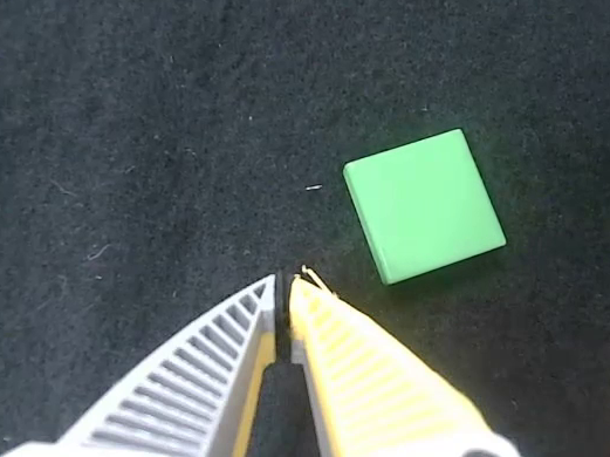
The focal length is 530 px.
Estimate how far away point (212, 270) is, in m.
0.147
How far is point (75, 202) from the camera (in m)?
0.149
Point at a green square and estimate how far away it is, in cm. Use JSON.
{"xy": [424, 206], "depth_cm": 14.5}
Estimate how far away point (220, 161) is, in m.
0.153
